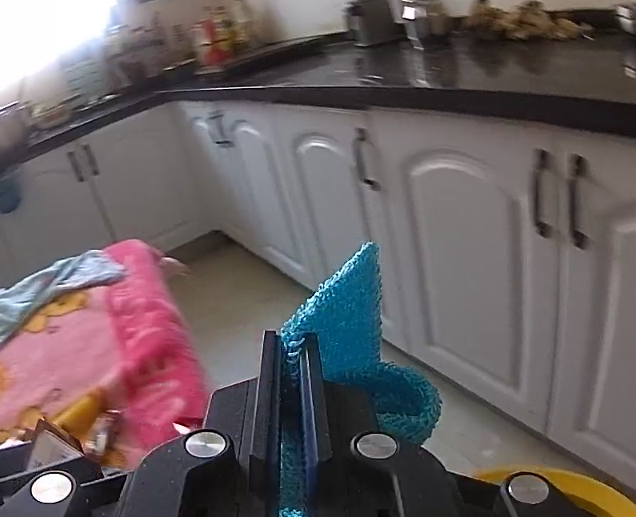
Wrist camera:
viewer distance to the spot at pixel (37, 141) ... 1627 millimeters
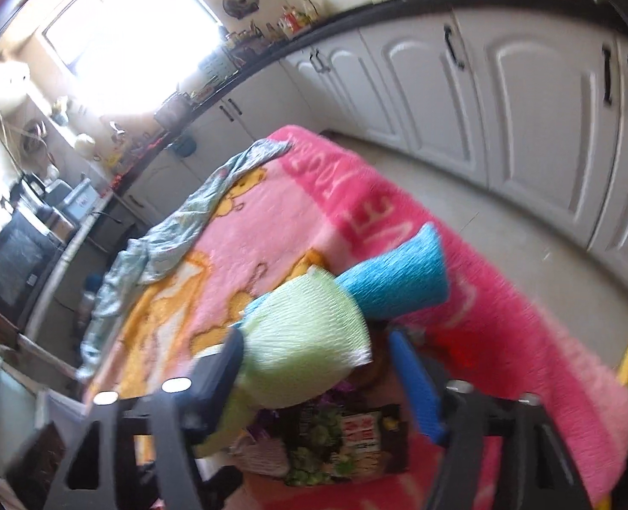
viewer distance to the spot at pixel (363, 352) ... 93 millimeters
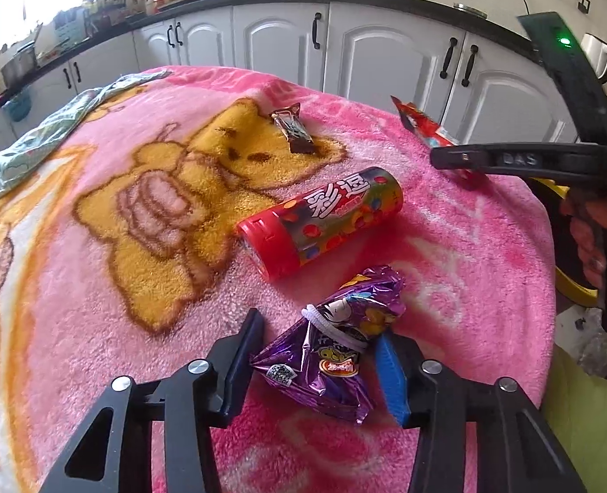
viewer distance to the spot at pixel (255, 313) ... 116 millimeters
